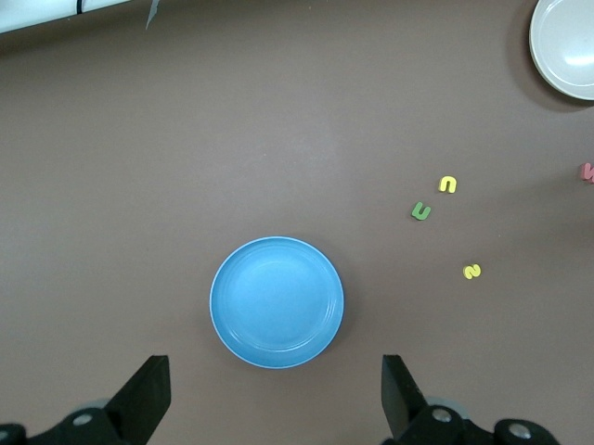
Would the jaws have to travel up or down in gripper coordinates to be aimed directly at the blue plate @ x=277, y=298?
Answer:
Go down.
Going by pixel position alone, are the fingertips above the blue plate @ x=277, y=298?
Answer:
No.
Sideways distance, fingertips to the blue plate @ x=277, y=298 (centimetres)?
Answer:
2.5 cm left, more or less.
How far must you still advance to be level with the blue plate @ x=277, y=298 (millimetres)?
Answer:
Estimated 380 mm.
